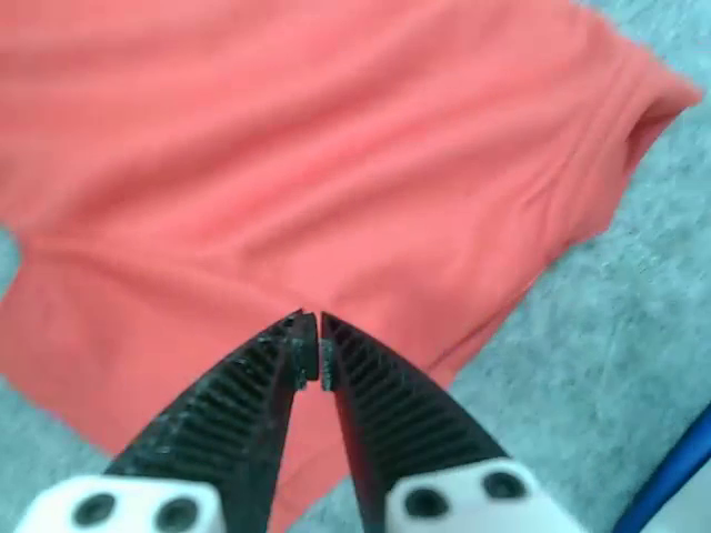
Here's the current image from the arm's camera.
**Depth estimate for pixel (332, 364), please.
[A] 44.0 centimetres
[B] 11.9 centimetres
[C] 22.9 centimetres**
[B]

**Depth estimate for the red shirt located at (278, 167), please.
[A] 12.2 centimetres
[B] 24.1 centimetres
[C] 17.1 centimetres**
[C]

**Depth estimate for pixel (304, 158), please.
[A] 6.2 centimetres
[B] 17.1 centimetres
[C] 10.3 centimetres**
[B]

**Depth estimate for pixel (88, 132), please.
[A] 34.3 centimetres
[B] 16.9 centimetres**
[B]

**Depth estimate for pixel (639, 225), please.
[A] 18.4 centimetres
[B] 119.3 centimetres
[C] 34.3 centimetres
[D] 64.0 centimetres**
[A]

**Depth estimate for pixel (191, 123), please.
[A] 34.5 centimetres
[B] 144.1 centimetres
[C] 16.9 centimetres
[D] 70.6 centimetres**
[C]

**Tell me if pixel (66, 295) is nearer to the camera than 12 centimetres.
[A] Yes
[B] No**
[B]

